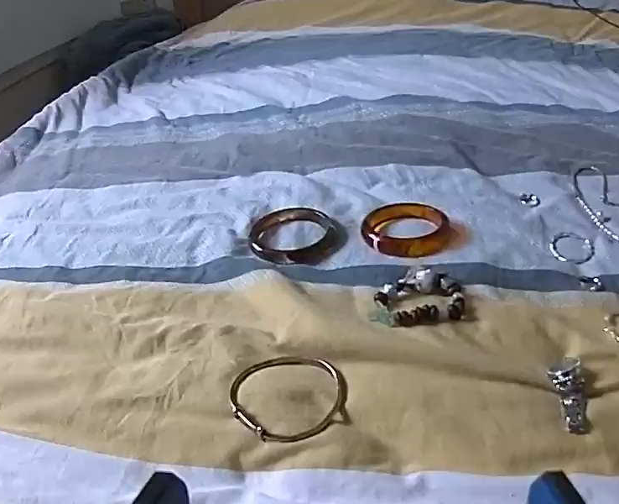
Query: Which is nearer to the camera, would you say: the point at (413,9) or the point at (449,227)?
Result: That's the point at (449,227).
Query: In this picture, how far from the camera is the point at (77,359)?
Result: The camera is 35.5 cm from the point at (77,359).
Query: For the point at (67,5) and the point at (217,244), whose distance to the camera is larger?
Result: My answer is the point at (67,5).
